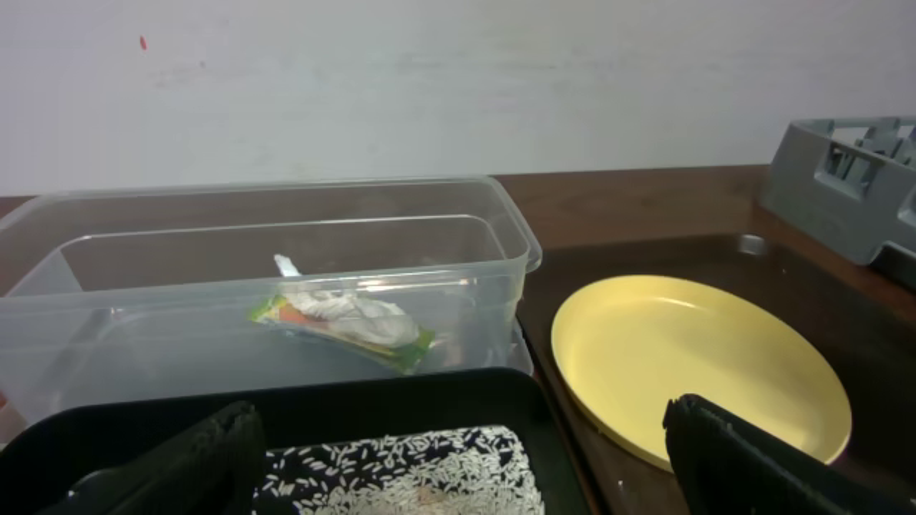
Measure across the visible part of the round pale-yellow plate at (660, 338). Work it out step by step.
Physical size ≈ 17.6 cm
Opposite edges: (563, 377), (828, 365)
Size in pixels = √((828 − 563)² + (377 − 365)²) = 265 px
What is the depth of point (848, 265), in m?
0.461
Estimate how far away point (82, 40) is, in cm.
46.5
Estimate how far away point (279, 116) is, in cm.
53.7
